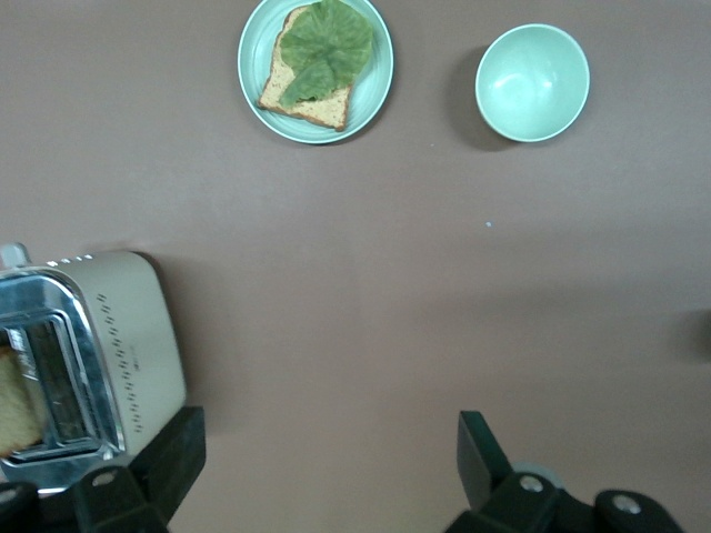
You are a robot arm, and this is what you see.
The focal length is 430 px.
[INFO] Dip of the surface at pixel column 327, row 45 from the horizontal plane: 6 degrees
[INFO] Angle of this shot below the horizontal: 81 degrees
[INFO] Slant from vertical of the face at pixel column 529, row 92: 83 degrees
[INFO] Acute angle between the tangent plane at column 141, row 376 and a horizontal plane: 90 degrees
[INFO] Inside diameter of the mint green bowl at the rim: 12.4cm
